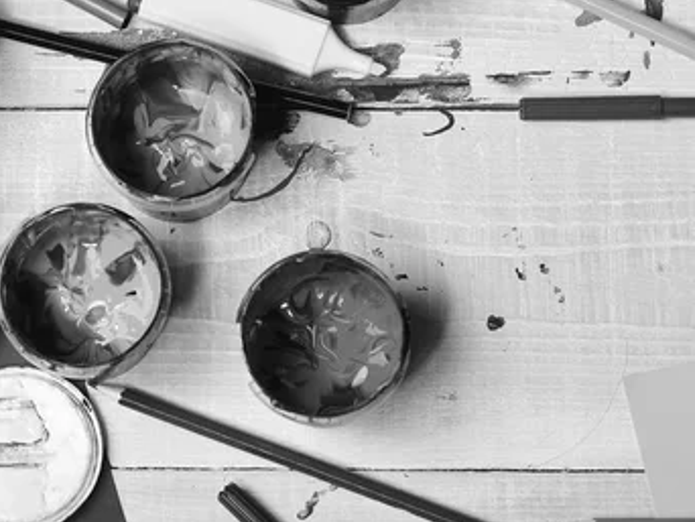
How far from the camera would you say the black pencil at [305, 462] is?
It's roughly 31.5 in from the lens.
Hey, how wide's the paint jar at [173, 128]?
The paint jar at [173, 128]: about 2.4 in.
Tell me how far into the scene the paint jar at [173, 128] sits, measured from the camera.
Approximately 31.4 in.
